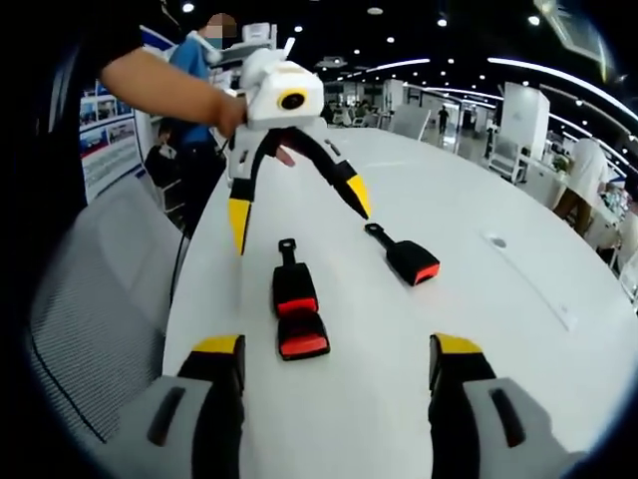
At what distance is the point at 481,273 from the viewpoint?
0.895 ft

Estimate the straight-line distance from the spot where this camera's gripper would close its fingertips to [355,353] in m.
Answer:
0.092

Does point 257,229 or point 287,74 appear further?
point 257,229

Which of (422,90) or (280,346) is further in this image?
(422,90)

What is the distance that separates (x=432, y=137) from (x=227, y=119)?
629.2 centimetres

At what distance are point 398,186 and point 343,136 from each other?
35.35 inches

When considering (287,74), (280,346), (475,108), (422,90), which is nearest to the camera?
(287,74)

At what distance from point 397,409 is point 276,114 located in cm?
30.2

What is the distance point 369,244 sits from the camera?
1.117 feet

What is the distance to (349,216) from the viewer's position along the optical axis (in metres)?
0.416

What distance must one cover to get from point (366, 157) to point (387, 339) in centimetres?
75.1

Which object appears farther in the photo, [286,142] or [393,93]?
[393,93]

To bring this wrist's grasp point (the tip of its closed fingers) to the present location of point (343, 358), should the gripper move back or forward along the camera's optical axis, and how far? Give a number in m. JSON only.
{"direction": "forward", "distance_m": 0.068}

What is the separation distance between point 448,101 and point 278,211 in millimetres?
6825

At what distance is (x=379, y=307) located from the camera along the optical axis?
24.3cm

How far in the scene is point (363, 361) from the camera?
0.622 feet

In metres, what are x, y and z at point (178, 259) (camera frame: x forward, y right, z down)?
(0.323, -0.279, 0.028)

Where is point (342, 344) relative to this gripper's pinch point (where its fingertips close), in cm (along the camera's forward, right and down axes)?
(8.1, 1.2, 4.5)

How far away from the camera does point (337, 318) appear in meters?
0.234

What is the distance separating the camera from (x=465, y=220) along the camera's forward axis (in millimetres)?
401

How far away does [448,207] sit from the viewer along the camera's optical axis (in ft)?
1.476

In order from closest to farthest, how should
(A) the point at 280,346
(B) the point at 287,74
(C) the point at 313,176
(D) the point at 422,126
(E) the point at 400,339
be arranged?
(B) the point at 287,74 < (A) the point at 280,346 < (E) the point at 400,339 < (C) the point at 313,176 < (D) the point at 422,126

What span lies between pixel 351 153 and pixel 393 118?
1.110m

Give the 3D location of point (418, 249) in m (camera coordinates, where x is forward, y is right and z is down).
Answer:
(0.282, 0.130, 0.007)

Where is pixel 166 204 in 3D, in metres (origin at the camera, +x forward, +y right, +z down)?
(1.459, -1.442, -0.365)

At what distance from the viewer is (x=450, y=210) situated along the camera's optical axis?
43.7 cm

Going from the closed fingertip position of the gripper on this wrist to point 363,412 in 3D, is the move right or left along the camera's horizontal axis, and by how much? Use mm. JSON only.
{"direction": "right", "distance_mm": 29}
